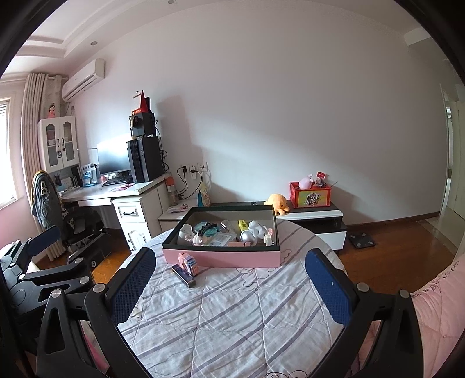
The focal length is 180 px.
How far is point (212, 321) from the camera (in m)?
0.254
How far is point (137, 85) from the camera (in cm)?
139.7
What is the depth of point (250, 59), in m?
1.223
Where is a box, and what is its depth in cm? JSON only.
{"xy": [259, 256], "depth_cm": 37.2}
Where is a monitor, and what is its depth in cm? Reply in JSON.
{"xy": [113, 158], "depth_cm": 150.7}
